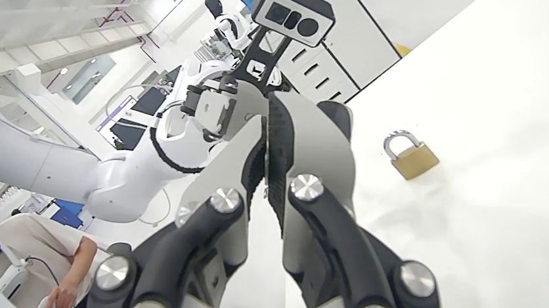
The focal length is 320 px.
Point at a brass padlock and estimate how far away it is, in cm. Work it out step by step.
Pixel: (417, 158)
Endpoints: (393, 164), (422, 142)
Size in the image = sqrt((422 - 393)^2 + (164 - 142)^2) = 36 px
Physical size: about 4.0 cm
Distance from the camera = focal length * physical size / size in the image = 320 * 4.0 / 36 = 35.6 cm
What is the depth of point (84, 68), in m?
5.63
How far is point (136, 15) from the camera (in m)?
6.02
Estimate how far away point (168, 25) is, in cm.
580.0
